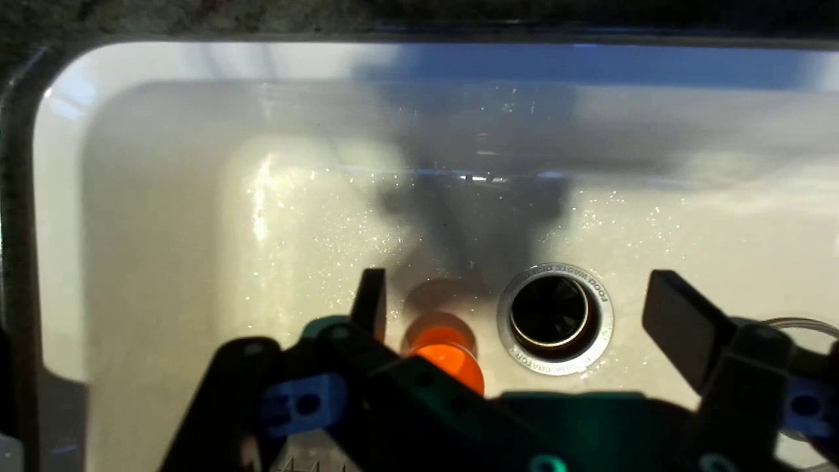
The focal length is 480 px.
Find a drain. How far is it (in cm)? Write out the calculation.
Position in the image: (554, 307)
Edges: (497, 319), (612, 319)
Span in the image = 612 - 497 = 115 px
True span ≈ 11.2 cm
Depth = focal length · true span / span in the image = 480 · 11.2 / 115 = 46.7 cm
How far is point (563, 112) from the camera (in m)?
0.341
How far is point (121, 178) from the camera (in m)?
0.341
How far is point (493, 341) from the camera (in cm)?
48.4
